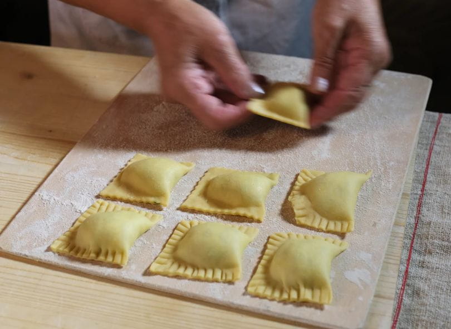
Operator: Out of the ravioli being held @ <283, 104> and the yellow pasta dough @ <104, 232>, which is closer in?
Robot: yellow pasta dough
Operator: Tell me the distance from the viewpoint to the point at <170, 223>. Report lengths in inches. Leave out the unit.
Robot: 24.5
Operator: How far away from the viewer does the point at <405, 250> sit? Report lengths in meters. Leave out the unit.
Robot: 0.609
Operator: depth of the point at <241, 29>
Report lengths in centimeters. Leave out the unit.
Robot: 81.2
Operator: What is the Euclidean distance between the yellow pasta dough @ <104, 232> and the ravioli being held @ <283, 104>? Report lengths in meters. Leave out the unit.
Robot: 0.194
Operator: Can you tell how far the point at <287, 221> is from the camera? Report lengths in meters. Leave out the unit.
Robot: 0.618
